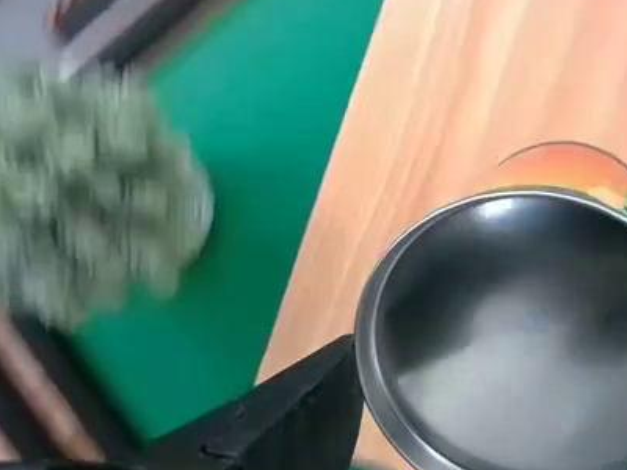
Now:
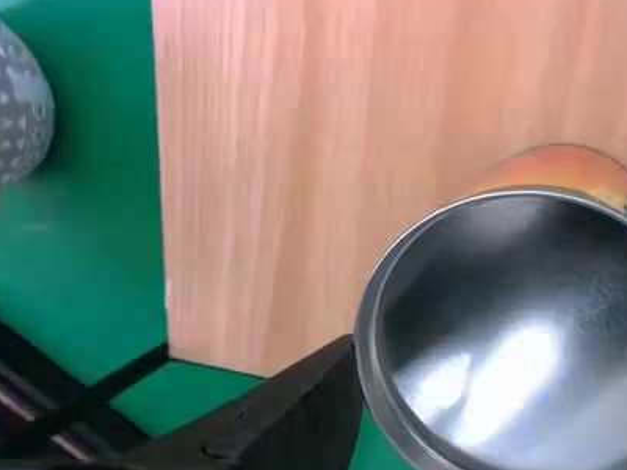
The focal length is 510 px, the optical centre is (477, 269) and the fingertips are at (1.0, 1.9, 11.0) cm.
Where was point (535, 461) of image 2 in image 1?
[533, 460]
